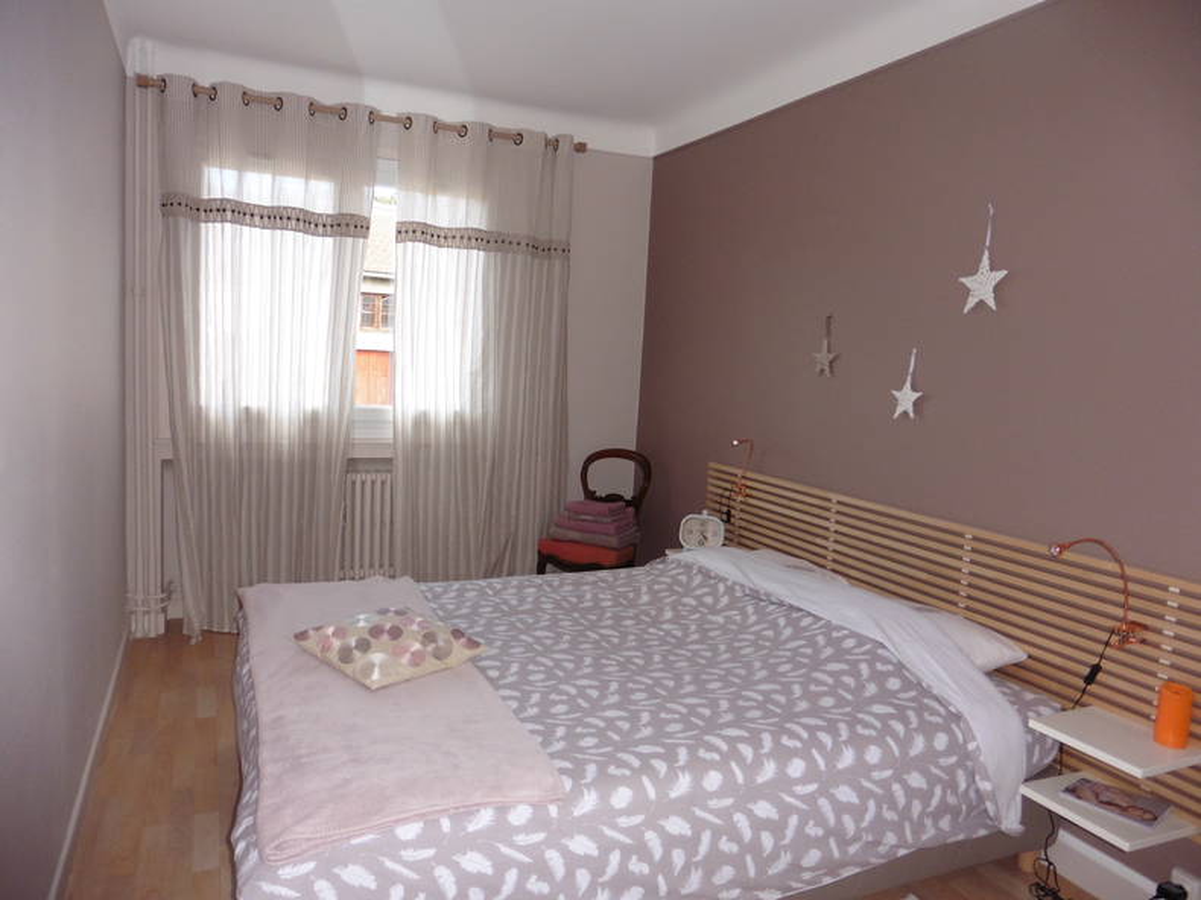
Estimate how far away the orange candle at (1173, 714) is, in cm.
202.6
